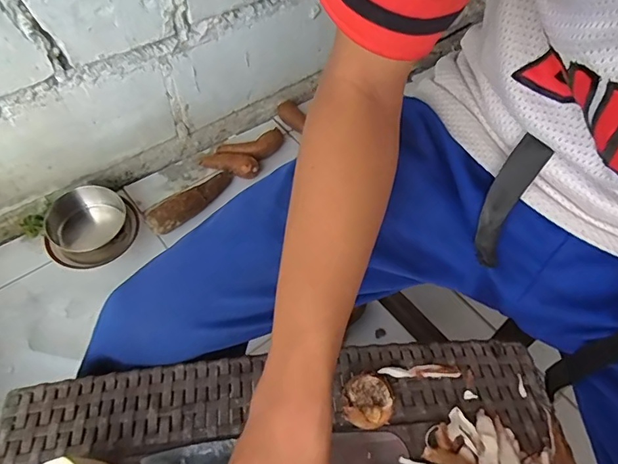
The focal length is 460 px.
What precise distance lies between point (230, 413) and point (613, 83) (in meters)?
0.336

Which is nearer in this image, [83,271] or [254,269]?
[254,269]

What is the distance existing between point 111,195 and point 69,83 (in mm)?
226

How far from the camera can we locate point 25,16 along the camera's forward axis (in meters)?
0.711

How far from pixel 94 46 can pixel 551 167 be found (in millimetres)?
775

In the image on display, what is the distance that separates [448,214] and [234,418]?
23.6 centimetres

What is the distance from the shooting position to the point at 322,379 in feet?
0.842

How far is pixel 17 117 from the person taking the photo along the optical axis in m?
0.805

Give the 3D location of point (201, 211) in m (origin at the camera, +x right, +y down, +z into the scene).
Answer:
(-0.229, -0.044, 0.990)

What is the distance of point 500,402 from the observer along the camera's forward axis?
1.258 feet

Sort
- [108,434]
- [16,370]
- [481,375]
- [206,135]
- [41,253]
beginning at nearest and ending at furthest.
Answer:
[108,434] → [481,375] → [16,370] → [41,253] → [206,135]

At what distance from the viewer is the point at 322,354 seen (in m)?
0.262

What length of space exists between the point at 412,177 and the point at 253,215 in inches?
5.42

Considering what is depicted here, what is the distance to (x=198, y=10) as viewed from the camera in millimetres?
878

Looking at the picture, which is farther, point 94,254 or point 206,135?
point 206,135

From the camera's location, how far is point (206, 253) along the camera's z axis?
1.242ft

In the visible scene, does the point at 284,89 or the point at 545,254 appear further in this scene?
the point at 284,89

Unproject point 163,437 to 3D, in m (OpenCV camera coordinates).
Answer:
(-0.112, 0.158, 0.358)

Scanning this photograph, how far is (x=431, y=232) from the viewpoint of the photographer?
0.388 metres

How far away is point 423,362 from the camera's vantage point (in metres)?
0.399

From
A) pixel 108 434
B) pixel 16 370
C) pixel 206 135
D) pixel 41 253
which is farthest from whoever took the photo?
pixel 206 135

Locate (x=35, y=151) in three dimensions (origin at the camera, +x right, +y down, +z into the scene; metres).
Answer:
(-0.513, -0.151, 0.872)

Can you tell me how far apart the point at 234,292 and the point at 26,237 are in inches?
30.32
